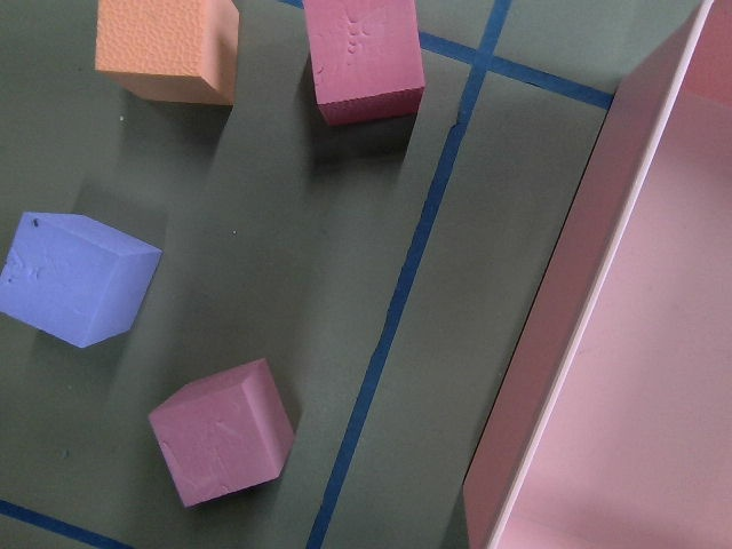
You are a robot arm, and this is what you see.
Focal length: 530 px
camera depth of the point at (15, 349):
36.3 centimeters
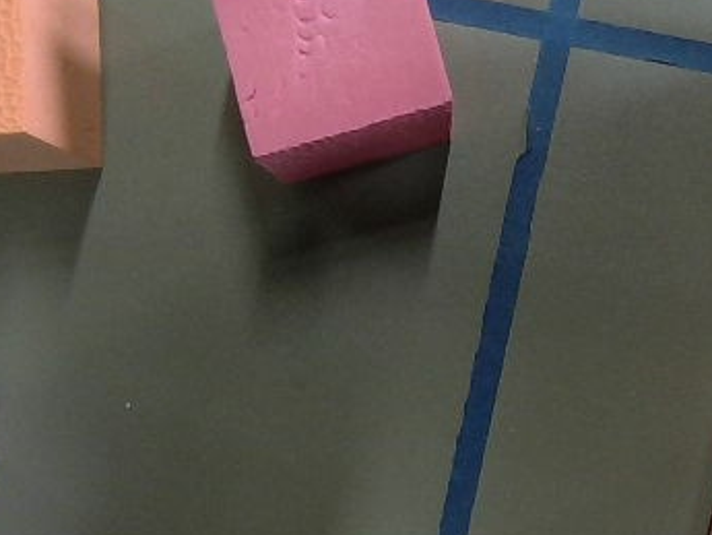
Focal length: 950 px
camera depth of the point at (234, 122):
33.4 centimeters
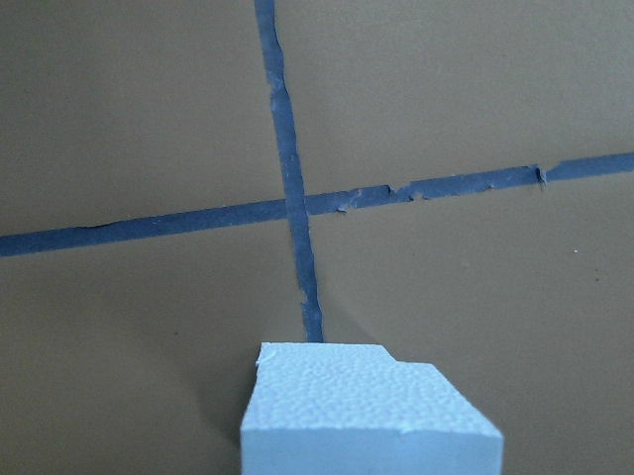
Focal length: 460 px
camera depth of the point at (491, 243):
23.3 centimeters
